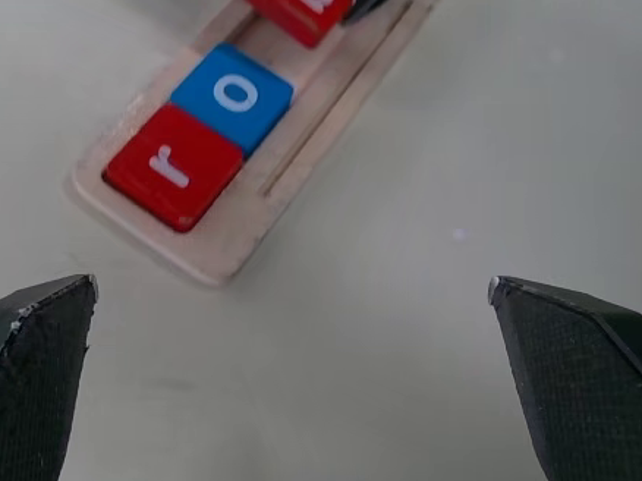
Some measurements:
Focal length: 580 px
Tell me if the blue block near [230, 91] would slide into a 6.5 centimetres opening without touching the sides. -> Yes
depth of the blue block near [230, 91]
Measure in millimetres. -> The blue block near [230, 91] sits about 188 millimetres away.
